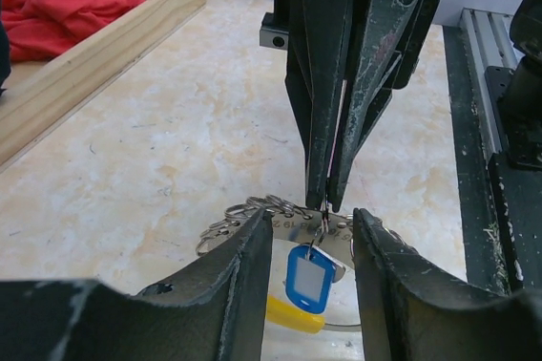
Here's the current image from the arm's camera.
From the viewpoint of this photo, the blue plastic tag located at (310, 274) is 167 millimeters away.
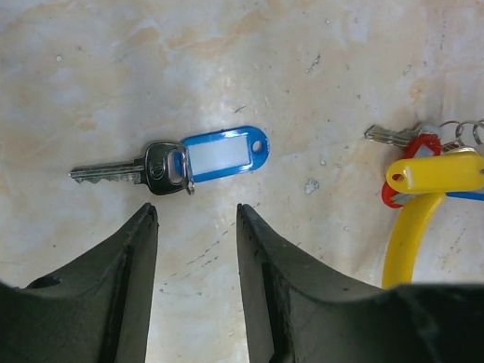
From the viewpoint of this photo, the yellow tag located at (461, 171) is 184 millimeters away.
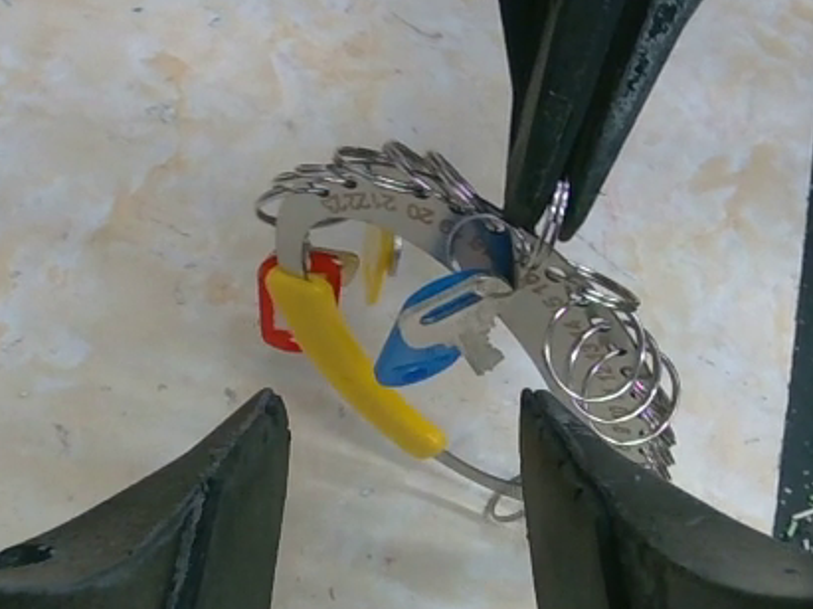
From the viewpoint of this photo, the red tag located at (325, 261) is 170 millimeters away.
